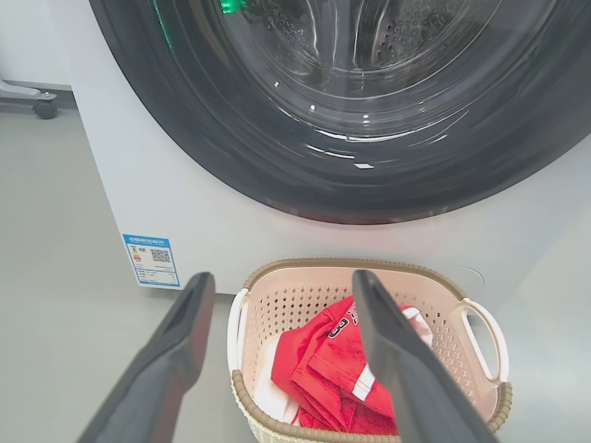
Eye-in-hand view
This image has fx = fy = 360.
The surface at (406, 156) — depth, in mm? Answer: ~328 mm
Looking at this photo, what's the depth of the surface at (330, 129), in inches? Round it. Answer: ~13 in
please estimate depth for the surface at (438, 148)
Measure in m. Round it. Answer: ~0.32 m
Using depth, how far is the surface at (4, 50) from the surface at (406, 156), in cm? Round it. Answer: ~101 cm
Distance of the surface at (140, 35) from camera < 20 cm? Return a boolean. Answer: false
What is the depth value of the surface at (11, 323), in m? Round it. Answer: ~0.44 m
